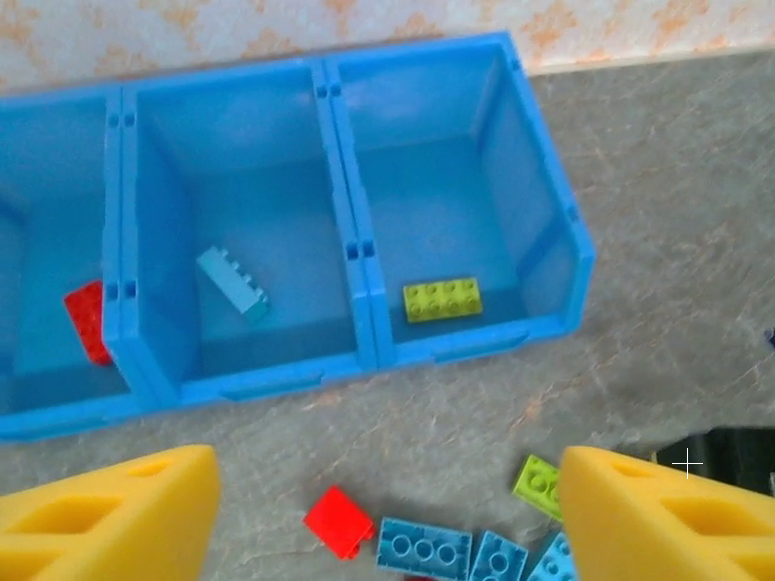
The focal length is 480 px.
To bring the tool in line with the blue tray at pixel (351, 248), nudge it left.
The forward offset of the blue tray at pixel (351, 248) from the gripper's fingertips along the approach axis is 22.5 cm.
